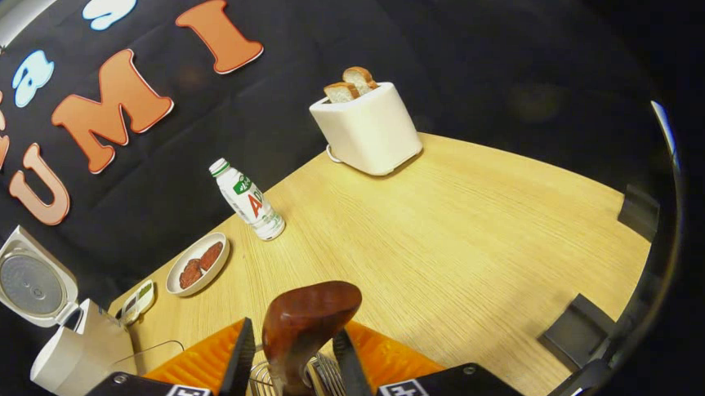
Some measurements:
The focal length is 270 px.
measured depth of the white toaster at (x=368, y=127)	16.0 inches
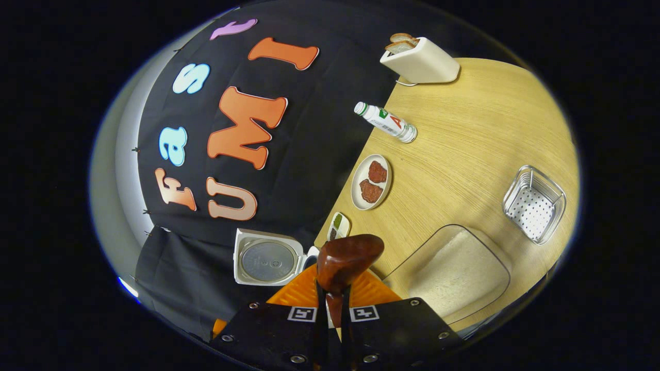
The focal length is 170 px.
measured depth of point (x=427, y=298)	8.8 inches
